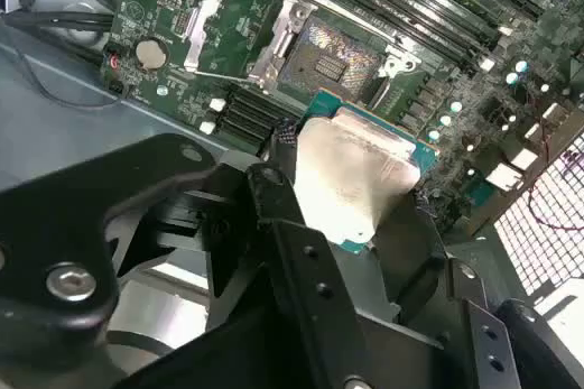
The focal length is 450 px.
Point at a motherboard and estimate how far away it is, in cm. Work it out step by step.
Pixel: (448, 38)
Edges: (107, 84), (568, 84)
Span in the image = 568 − 107 = 461 px
Actual span ≈ 33.0 cm
Distance = focal length × actual span / span in the image = 450 × 33.0 / 461 = 32.2 cm
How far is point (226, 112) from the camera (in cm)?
32.5
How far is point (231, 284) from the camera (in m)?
0.100
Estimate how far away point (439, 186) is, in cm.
36.6
